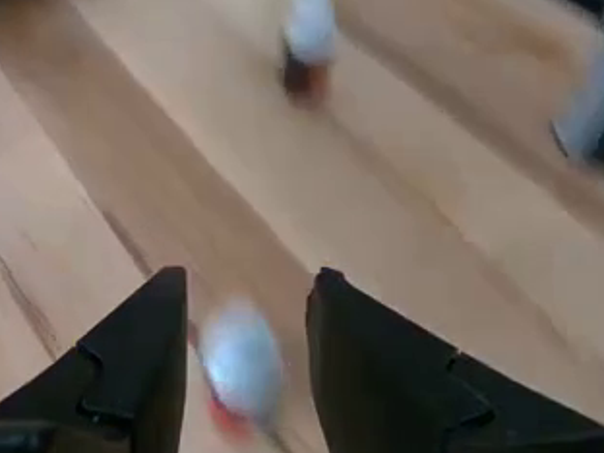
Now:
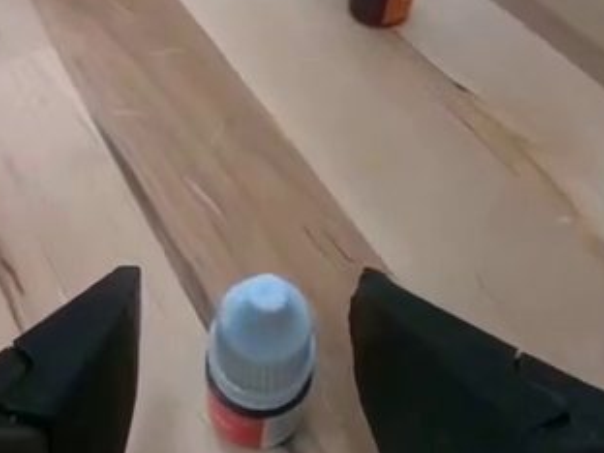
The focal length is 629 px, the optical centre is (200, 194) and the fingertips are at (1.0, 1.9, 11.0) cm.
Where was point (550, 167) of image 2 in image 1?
[446, 209]
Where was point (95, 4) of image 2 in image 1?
[76, 95]
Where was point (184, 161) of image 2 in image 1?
[165, 224]
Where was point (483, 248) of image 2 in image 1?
[399, 274]
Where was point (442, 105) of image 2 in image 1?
[362, 167]
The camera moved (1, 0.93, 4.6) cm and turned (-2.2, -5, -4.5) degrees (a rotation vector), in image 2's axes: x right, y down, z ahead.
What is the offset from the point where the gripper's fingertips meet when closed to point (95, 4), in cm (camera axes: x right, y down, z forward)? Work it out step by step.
Same point in image 1: (76, 95)
Lens distortion: small
With the camera's turn undone = (76, 95) rotated by (2.2, 5, 4.5) degrees = (140, 64)
Shift in y = 64 - 4 = 60 px
Pixels from centre = 64 - 194 = -130 px
Depth = (focal length * move down - pixels from centre * move ahead) / shift = (629 * 0.93 - (-130) * 4.6) / 60 = (584.97 - (-598)) / 60 = 1182.97 / 60 = 19.7 cm
Right of the camera = (x - centre x) * depth / focal length = (95 - 200) * 19.7 / 629 = -3.3 cm
Down from the camera = (y - centre y) * depth / focal length = (4 - 194) * 19.7 / 629 = -6.0 cm
From the fingertips = (right, down, depth) - fingertips = (-3.3, -6.0, 19.7) - (1.0, 1.9, 11.0) = (-4.3, -7.9, 8.7) cm
Between the fingers? no
